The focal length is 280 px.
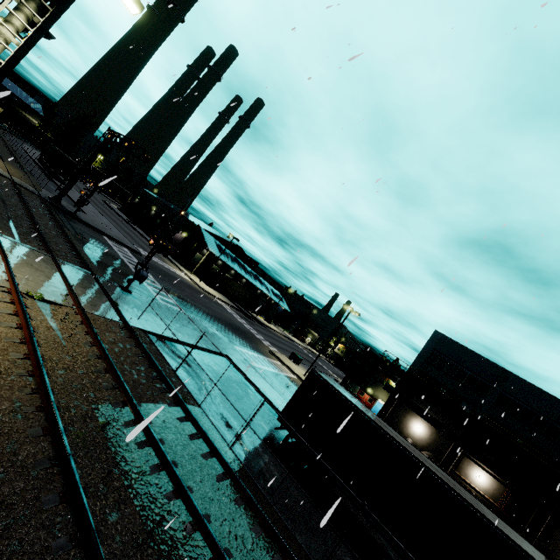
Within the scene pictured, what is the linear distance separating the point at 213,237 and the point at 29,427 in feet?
176

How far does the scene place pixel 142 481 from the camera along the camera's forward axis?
6.31 meters

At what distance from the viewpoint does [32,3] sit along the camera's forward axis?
9.20 metres

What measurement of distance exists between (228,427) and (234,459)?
2159 millimetres

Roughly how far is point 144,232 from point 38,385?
202 ft

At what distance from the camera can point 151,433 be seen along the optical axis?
7.43m

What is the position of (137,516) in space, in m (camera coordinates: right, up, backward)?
(-2.84, -4.73, -5.59)

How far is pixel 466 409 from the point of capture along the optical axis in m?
33.0

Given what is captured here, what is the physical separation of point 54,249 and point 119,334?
828 centimetres

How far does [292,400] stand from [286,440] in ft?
5.91

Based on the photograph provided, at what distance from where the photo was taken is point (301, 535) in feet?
27.5

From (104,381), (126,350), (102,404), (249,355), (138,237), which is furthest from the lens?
(138,237)

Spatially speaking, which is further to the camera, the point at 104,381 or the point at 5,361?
the point at 104,381

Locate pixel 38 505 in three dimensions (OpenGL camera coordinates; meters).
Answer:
(-3.92, -3.67, -4.56)

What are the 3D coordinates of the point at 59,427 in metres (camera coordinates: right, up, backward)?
(-4.54, -3.04, -5.77)

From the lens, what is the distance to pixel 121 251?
28438 millimetres

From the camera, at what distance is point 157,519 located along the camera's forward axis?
5762mm

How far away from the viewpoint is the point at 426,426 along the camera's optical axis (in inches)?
1337

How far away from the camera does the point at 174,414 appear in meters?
9.28

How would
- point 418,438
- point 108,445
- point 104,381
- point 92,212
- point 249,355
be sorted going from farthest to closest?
point 92,212 > point 418,438 > point 249,355 > point 104,381 > point 108,445

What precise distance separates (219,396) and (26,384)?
873cm

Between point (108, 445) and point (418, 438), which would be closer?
point (108, 445)

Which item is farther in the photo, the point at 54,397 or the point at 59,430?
the point at 54,397
